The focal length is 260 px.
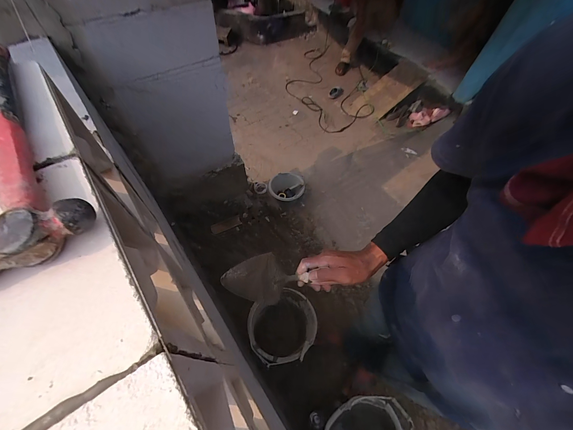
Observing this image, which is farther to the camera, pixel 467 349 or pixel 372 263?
pixel 372 263

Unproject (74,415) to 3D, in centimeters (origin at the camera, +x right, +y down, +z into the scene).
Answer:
(-11.5, 10.9, 13.9)

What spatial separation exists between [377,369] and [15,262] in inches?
50.52

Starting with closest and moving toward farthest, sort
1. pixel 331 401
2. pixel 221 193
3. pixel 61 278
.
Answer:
pixel 61 278 < pixel 331 401 < pixel 221 193

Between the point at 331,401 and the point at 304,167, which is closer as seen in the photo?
the point at 331,401

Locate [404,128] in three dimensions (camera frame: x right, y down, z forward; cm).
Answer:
(88.3, -64.8, 191.9)

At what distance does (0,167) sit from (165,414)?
0.217m

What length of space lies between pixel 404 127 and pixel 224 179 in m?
1.396

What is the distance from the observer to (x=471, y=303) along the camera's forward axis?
26.1cm

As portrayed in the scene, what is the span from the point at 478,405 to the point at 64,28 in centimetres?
112.3

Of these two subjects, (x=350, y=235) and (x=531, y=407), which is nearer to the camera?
(x=531, y=407)

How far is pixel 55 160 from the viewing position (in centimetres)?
22.8

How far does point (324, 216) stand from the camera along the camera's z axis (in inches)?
67.14

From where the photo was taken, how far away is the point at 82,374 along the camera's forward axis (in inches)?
5.88

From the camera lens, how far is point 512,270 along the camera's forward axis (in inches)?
8.32

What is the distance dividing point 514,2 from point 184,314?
6.231 feet

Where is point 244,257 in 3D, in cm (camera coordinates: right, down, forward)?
(-23.9, 23.9, 144.9)

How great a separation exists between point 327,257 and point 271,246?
3.615ft

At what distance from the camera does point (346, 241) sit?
1614mm

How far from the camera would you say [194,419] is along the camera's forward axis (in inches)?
5.60

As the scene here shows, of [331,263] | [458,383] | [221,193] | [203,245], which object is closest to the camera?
[458,383]

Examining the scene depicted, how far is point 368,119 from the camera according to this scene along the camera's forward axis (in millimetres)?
1998

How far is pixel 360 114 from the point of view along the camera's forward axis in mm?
2008
